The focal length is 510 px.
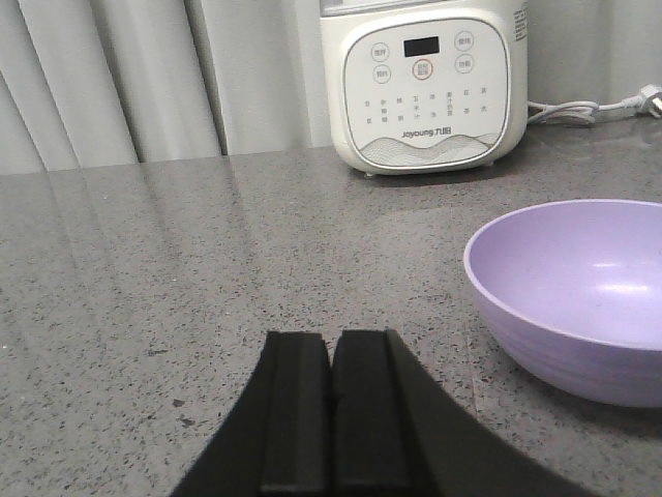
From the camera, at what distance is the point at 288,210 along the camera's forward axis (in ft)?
1.661

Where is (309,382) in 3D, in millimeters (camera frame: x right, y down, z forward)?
(-4, 26, 90)

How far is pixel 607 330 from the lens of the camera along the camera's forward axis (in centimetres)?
26.7

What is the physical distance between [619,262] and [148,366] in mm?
276

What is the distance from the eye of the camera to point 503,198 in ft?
1.495

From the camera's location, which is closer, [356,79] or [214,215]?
[356,79]

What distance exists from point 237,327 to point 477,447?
277 mm

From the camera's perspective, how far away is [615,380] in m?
0.196

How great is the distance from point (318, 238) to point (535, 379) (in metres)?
0.225

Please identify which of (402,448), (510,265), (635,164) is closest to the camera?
(402,448)

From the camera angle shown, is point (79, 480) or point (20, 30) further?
point (20, 30)

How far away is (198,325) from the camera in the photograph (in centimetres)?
34.2

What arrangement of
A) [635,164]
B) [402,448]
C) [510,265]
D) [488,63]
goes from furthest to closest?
[635,164] → [488,63] → [510,265] → [402,448]

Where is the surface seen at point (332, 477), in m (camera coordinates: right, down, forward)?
(0.000, 0.033, 0.070)

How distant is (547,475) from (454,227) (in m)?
0.362

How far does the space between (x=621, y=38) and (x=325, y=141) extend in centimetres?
37.4

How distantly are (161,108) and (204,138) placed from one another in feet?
0.239

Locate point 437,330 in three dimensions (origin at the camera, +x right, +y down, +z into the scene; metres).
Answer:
(0.062, 0.058, 0.299)

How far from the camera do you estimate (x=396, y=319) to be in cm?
31.6

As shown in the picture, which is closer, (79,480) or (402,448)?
(402,448)

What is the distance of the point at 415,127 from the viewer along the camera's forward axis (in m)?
0.481

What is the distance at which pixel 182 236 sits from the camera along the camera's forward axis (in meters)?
0.486

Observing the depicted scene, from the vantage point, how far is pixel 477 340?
0.938 ft
